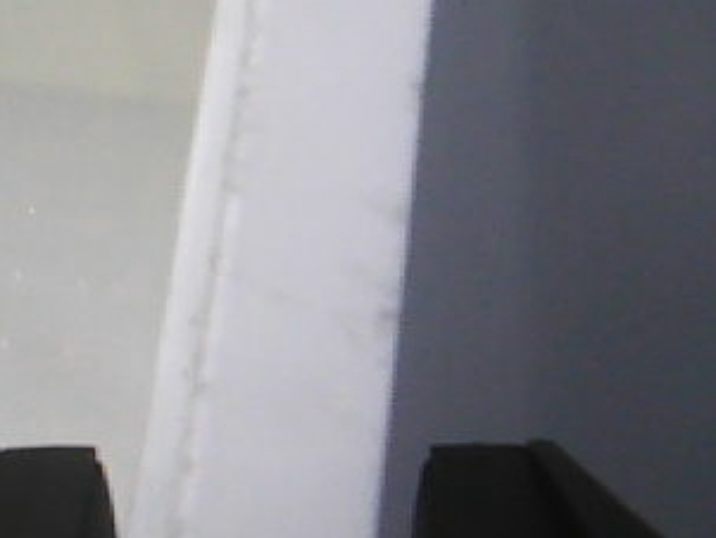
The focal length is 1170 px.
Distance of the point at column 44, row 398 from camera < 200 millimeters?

no

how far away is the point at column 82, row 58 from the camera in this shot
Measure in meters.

0.305 meters

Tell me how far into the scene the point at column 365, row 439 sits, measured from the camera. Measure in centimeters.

9.0 centimeters

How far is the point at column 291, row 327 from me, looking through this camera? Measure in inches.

3.7 inches

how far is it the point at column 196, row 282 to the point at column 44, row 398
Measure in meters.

0.221 meters

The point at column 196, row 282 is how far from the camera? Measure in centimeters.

9.6 centimeters

